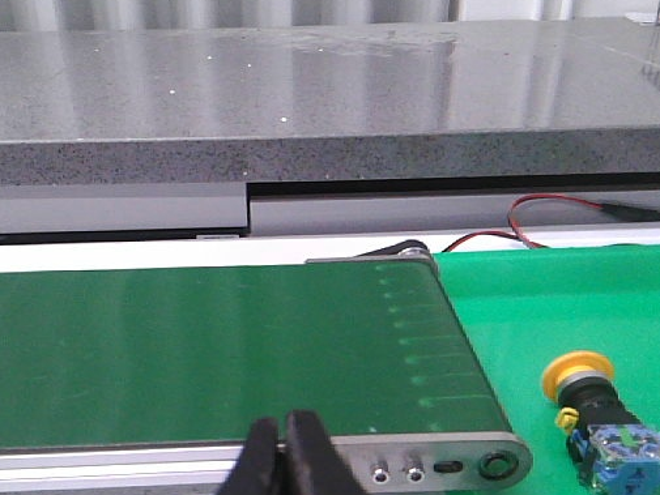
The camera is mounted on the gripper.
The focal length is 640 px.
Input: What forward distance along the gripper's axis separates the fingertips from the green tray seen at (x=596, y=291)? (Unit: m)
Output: 0.338 m
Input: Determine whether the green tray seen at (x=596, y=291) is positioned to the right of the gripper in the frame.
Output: yes
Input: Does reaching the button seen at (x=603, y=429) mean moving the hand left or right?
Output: right
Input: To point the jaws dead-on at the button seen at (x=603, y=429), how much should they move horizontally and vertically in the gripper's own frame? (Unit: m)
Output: 0.148 m to the right; 0.098 m down
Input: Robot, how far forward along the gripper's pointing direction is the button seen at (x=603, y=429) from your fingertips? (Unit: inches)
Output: 6.5 in
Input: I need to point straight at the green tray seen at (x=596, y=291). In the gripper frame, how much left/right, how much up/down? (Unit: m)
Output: 0.223 m to the right; 0.094 m down
